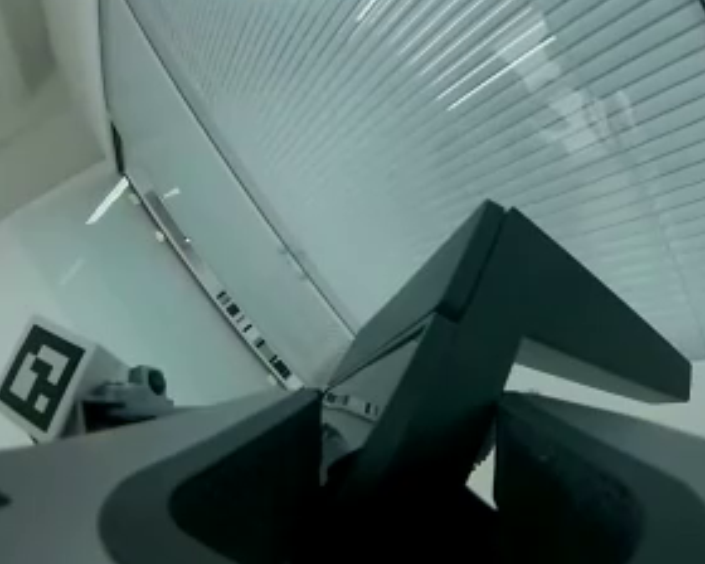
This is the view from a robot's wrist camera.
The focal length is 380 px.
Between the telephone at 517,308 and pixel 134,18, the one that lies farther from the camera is pixel 134,18.
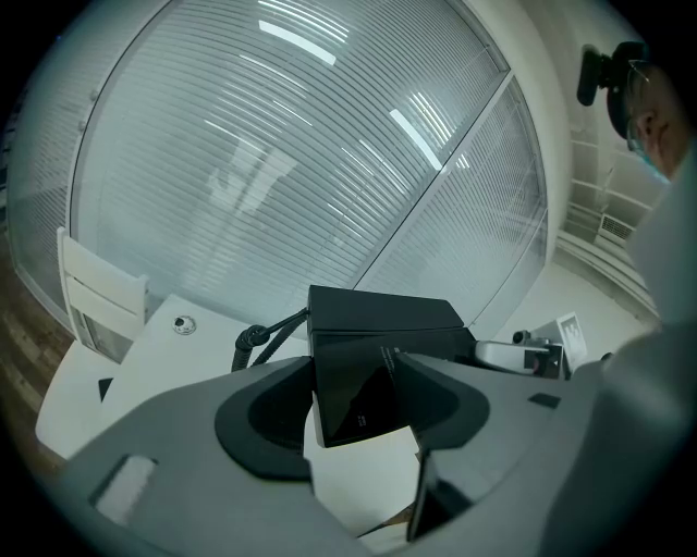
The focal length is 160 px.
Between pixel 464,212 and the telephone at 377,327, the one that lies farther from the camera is pixel 464,212.
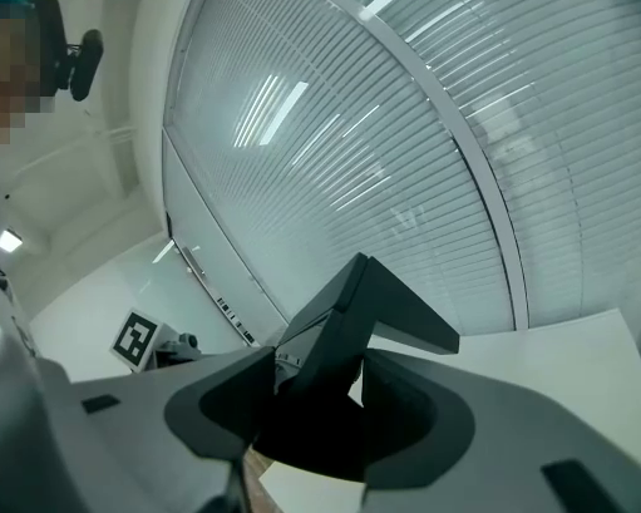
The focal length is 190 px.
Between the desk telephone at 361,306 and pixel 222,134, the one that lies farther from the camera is pixel 222,134.
